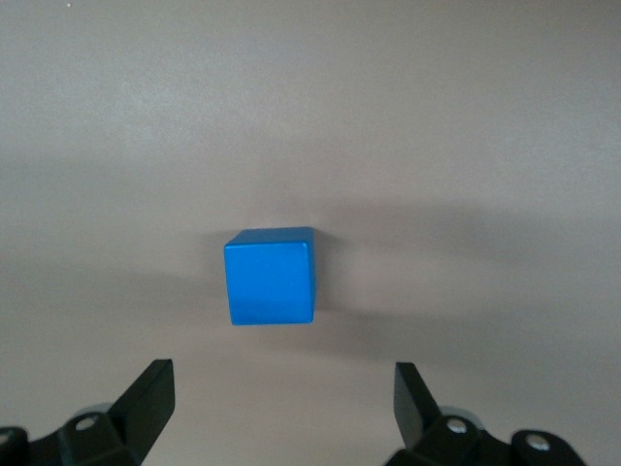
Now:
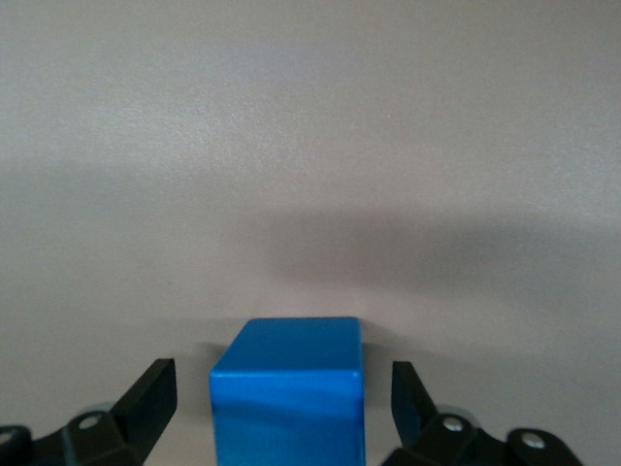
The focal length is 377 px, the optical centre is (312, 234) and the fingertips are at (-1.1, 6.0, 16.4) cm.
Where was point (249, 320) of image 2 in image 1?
[241, 230]
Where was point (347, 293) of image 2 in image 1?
[307, 214]
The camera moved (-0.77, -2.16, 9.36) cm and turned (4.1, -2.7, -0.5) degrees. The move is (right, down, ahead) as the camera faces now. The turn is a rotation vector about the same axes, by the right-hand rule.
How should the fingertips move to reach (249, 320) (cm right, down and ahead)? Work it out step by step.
Same point in image 1: (241, 230)
Lens distortion: small
With the camera's turn undone = (241, 230) rotated by (-4.1, 2.7, 0.5) degrees = (259, 256)
Shift in y = 256 - 320 = -64 px
Pixels from centre = 256 - 234 = 22 px
Depth = (focal length · move down - pixels from centre · move ahead) / shift = (377 · (-2.16) - 22 · 9.36) / (-64) = (-814.32 - 205.92) / (-64) = -1020.24 / (-64) = 15.9 cm
Right of the camera = (x - centre x) · depth / focal length = (249 - 312) · 15.9 / 377 = -2.7 cm
Down from the camera = (y - centre y) · depth / focal length = (320 - 234) · 15.9 / 377 = 3.6 cm
From the fingertips = (right, down, depth) - fingertips = (-2.7, 3.6, 15.9) - (-1.1, 6.0, 16.4) = (-1.6, -2.4, -0.5) cm
Would the fingertips close on that exact spot? no
